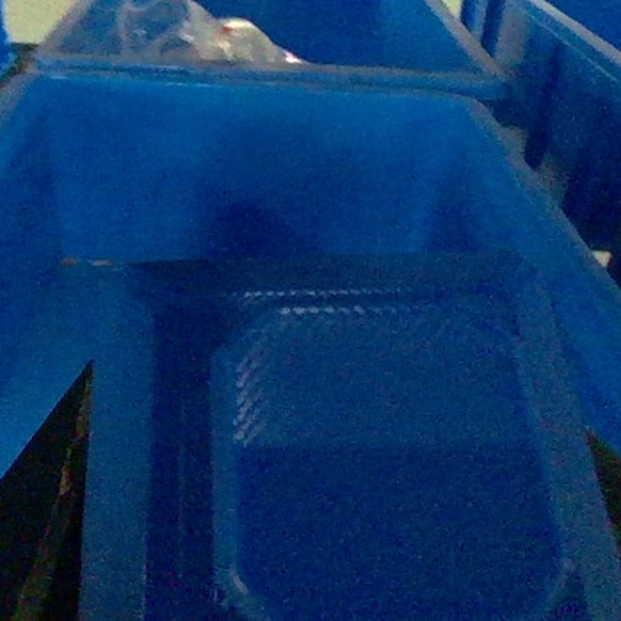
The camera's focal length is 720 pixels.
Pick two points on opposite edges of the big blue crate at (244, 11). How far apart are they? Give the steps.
Real span ≈ 34.7 cm
Opposite edges: (79, 0), (460, 26)
Apparent span = √((460 − 79)² + (26 − 0)²) = 382 px
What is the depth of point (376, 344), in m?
0.07
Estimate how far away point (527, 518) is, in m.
0.06
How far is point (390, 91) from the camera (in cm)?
50.2
